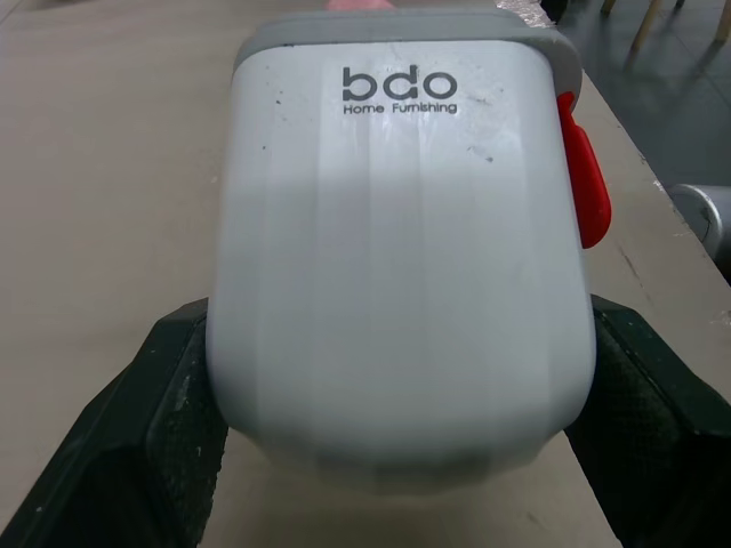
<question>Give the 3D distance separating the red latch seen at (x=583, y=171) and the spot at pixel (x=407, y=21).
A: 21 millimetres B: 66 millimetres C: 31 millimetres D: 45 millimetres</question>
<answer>D</answer>
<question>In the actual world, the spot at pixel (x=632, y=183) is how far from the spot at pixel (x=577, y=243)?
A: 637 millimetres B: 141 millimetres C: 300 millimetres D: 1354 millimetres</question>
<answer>B</answer>
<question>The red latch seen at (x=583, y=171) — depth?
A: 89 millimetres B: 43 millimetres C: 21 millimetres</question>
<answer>A</answer>
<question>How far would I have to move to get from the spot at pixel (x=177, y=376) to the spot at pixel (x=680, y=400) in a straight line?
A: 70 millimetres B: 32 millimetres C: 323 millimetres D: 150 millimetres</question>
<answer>A</answer>
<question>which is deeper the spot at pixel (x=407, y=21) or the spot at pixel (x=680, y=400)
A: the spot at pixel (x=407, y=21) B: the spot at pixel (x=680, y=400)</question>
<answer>A</answer>
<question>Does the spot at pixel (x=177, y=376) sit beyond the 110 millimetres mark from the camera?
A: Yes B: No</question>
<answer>B</answer>
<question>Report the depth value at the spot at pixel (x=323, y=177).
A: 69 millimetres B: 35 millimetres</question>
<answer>A</answer>
